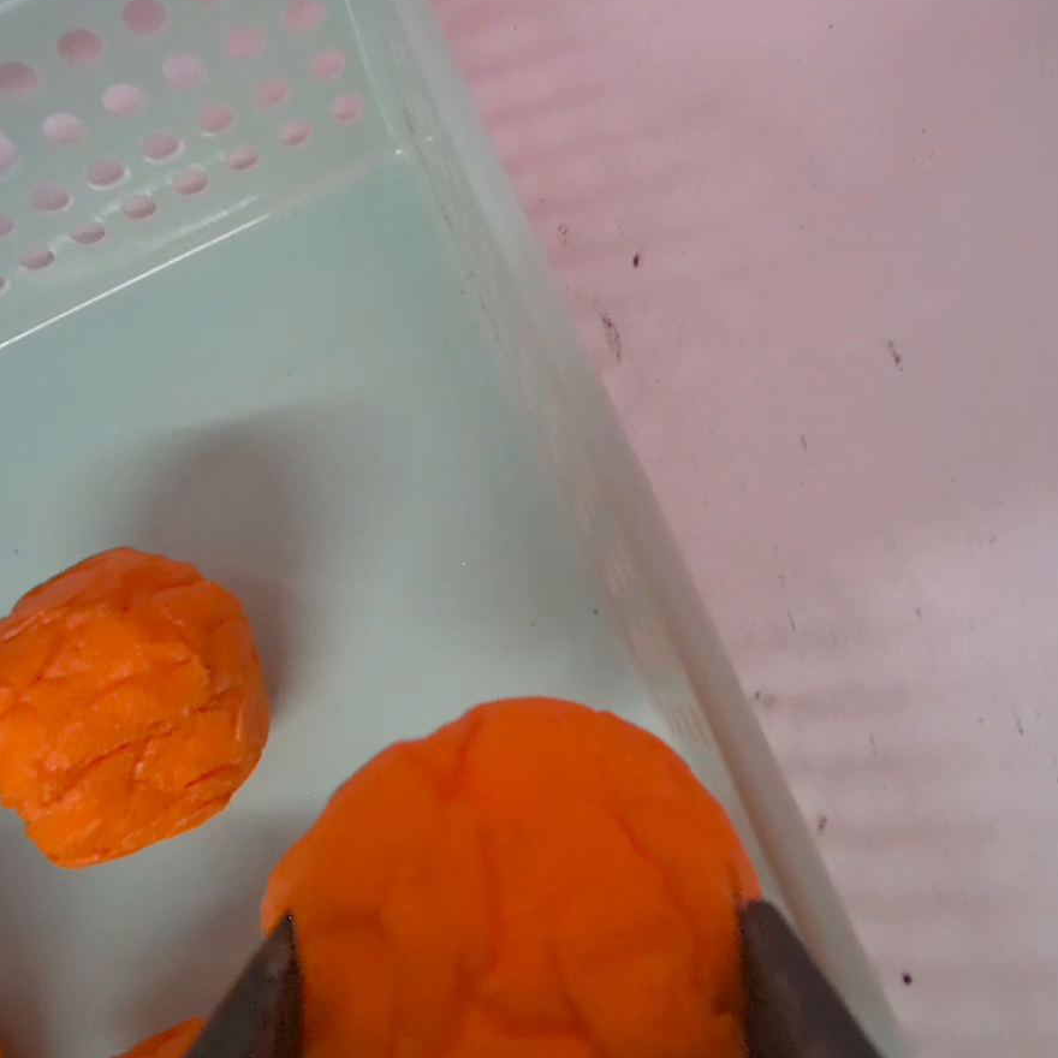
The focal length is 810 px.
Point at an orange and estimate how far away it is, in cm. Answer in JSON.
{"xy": [107, 705], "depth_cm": 15.5}
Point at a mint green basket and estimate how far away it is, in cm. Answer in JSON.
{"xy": [219, 344], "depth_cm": 22.4}
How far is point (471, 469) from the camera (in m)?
0.208
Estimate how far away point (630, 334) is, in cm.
21.3
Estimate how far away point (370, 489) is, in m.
0.211
